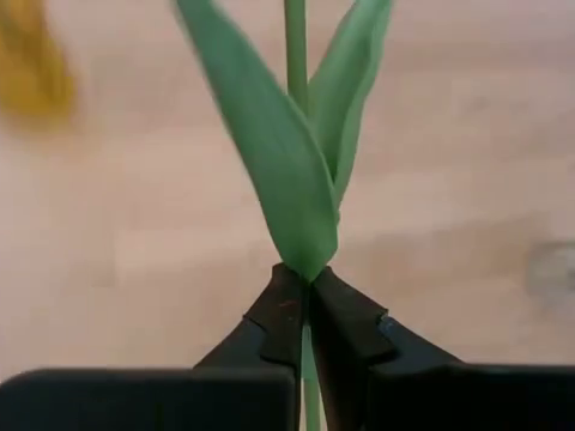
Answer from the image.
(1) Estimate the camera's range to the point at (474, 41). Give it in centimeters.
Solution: around 35.1 centimeters
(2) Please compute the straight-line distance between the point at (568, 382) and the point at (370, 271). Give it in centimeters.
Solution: around 25.1 centimeters
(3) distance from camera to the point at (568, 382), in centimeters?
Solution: around 3.6 centimeters
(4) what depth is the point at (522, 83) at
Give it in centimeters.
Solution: around 35.1 centimeters
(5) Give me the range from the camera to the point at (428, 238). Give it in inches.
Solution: around 11.7 inches
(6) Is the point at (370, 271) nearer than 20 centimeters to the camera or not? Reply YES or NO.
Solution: NO
